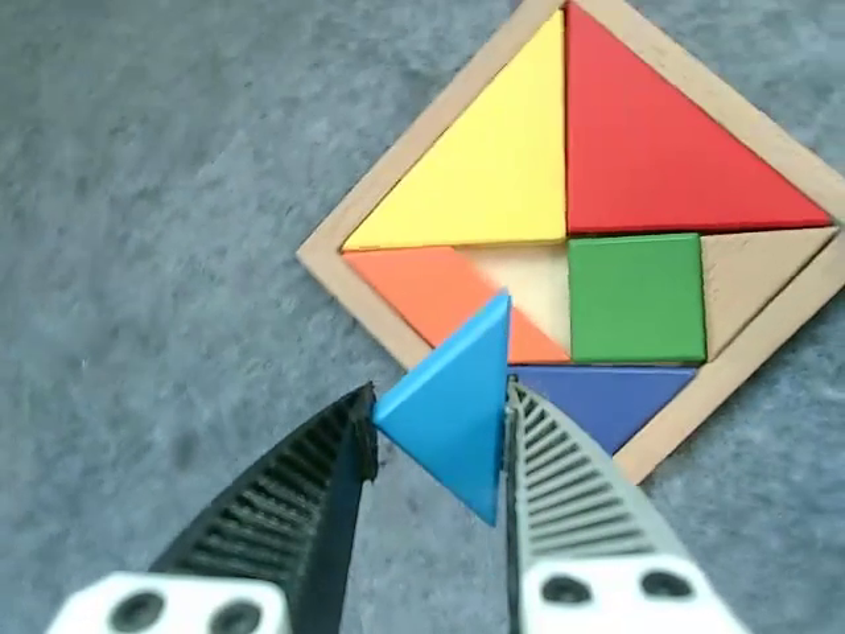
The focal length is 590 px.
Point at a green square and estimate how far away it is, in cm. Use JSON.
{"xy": [635, 297], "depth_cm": 16.3}
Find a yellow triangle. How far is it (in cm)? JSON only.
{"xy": [490, 157], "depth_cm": 17.4}
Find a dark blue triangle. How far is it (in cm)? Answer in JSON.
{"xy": [609, 398], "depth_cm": 16.3}
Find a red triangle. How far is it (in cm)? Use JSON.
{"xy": [659, 147], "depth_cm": 16.4}
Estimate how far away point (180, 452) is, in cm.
20.0
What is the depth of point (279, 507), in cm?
9.2
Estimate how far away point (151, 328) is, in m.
0.204
